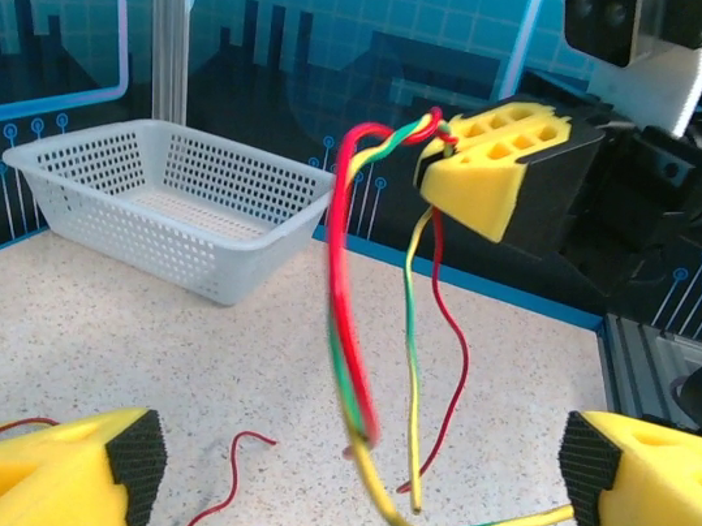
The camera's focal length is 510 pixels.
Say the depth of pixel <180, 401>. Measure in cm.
44.7 centimetres
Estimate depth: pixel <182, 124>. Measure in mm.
819 millimetres
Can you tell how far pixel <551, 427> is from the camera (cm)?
49.8 centimetres
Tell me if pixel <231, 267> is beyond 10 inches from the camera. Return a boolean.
true
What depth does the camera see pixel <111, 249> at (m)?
0.599 metres
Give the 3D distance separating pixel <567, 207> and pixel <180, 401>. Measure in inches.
14.4 inches
